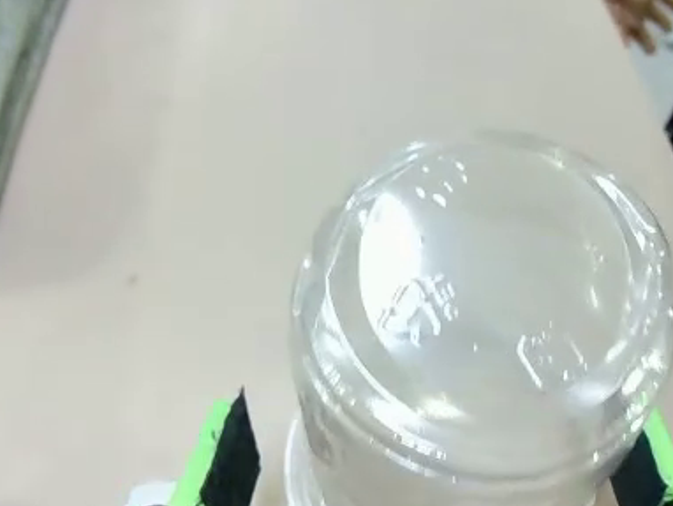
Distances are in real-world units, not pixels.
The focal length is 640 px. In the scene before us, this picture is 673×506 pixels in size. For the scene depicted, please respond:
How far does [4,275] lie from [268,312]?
0.343 feet

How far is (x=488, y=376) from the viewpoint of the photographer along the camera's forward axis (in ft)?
0.262

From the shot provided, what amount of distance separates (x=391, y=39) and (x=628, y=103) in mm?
106

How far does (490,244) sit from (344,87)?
186 mm

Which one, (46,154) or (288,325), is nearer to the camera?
(288,325)

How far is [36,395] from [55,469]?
0.027 metres

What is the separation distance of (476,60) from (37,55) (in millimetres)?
205

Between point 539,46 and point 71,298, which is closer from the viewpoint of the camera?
point 71,298

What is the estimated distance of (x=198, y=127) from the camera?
0.832ft

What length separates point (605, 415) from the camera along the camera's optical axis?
7.9 cm

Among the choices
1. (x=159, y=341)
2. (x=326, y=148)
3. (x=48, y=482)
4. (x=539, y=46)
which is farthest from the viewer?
(x=539, y=46)

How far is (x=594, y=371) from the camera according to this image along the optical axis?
0.079m

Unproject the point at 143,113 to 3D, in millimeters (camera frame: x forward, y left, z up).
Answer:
(260, 82, 58)

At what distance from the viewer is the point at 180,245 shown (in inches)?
8.79

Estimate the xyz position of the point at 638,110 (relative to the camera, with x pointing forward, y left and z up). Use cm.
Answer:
(24.4, -12.4, 5.9)

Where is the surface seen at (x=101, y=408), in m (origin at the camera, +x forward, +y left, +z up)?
(0.193, 0.075, -0.049)

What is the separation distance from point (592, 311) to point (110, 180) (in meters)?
0.205

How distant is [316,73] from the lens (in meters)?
0.266

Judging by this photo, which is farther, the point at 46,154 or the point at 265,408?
the point at 46,154

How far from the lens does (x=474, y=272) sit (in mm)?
85

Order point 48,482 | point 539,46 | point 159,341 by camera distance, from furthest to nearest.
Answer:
point 539,46, point 159,341, point 48,482

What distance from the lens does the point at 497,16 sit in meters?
0.279

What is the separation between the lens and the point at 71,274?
0.723 ft
